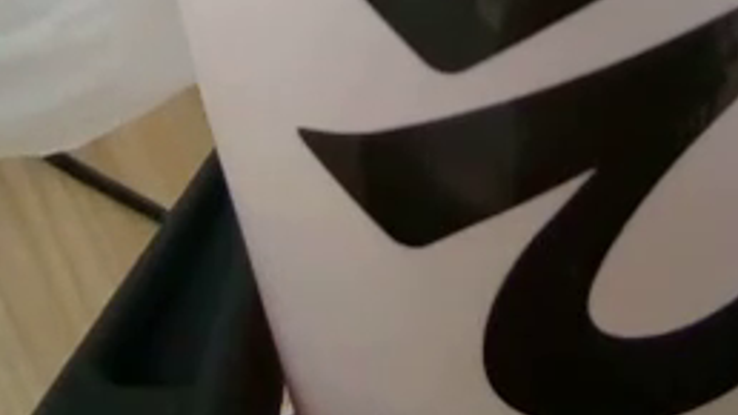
which farther the surface at (121,224) vs the bottle at (590,115): surface at (121,224)
farther from lens, the surface at (502,190) or the surface at (21,101): surface at (21,101)
the surface at (67,224) distance from lens (inches): 11
distance from camera to the surface at (642,301) (inches): 3
the surface at (367,150) depth from viewpoint (inches): 3
